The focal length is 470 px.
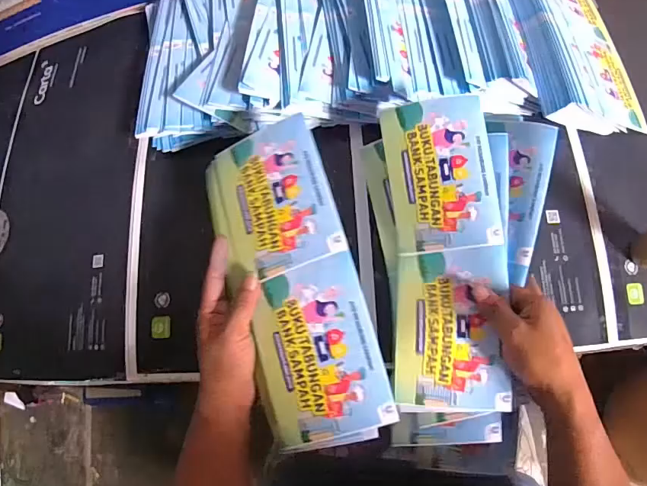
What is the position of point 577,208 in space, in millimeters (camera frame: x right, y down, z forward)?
(307, -50, 511)

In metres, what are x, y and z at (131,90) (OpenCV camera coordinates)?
(-0.289, -0.239, 0.649)

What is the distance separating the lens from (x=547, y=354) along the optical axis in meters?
0.347

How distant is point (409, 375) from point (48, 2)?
84.0cm

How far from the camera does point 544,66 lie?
1.709 feet

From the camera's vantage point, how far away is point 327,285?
16.08 inches

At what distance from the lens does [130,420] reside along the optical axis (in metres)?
1.270

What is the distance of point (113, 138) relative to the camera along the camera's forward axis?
2.051ft

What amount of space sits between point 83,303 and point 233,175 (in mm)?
270

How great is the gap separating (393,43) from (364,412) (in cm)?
41.9

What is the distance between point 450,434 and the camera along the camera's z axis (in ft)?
1.297

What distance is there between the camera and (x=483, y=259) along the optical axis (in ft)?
1.372

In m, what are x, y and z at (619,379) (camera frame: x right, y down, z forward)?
(0.804, 0.342, 1.046)

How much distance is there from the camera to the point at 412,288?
440mm

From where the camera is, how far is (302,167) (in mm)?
446
